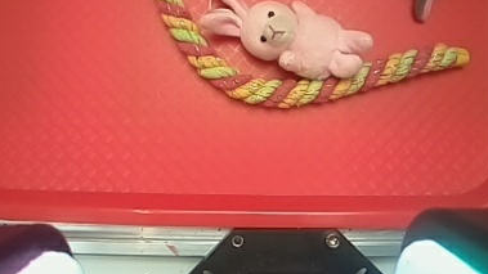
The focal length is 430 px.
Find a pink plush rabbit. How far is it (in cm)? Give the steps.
Location: (310, 45)
Edges: (227, 7), (361, 65)
Size in the image = √((361 - 227)² + (65 - 7)²) = 146 px
Physical size ≈ 9.3 cm
Depth = focal length × physical size / size in the image = 430 × 9.3 / 146 = 27.4 cm
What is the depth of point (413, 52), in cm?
27.4
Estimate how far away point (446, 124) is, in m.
0.283
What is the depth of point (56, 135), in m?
0.288
